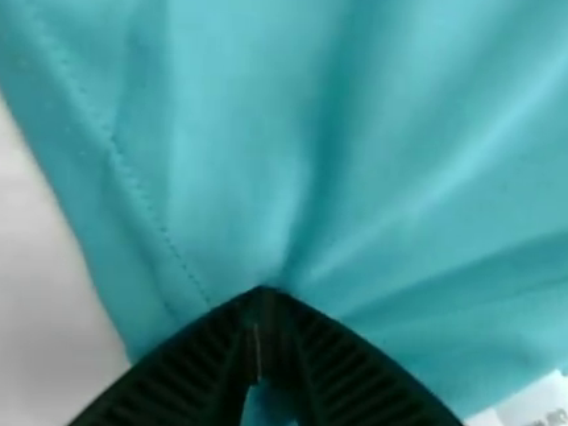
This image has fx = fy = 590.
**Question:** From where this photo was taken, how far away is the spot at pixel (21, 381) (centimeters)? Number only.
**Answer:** 13.1

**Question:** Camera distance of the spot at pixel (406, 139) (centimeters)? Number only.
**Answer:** 11.1

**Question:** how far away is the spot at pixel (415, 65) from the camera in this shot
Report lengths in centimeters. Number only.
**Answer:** 10.7

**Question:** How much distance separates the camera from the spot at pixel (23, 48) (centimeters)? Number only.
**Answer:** 10.8

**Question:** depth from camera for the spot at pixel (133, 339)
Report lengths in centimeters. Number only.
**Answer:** 12.6

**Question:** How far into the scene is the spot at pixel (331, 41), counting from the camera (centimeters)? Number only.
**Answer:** 10.8

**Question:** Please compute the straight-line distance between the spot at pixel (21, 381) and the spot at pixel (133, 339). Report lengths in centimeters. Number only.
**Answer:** 2.8

